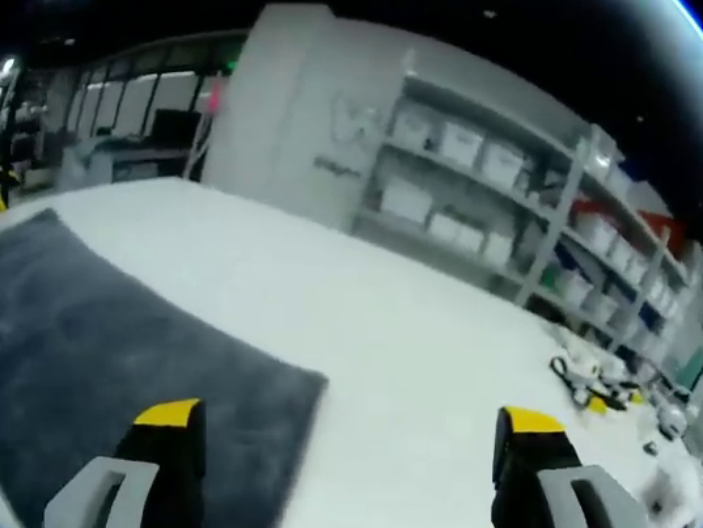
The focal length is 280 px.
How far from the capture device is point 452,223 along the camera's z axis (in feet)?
7.013

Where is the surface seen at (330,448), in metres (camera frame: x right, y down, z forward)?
(-0.018, 0.169, 0.214)

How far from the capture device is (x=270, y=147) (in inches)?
94.65

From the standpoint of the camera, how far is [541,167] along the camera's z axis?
2120 millimetres

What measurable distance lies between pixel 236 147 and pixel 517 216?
279.9 centimetres

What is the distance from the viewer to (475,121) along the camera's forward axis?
2.052 m

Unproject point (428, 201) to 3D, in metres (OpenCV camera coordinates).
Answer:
(0.612, -0.502, 2.110)

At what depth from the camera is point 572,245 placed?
7.483 feet

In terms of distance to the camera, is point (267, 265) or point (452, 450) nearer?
point (452, 450)

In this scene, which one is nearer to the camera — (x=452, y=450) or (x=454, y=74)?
(x=452, y=450)

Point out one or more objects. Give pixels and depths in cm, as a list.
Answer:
- bare table (403, 349): 41.4 cm

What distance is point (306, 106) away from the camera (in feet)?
7.667

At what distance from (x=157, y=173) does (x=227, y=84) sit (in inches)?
44.66

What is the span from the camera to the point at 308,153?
2490 mm

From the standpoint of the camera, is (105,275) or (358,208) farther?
(358,208)

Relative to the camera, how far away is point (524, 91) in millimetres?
1967

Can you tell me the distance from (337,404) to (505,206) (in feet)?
8.639

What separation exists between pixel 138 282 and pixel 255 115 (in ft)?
8.285
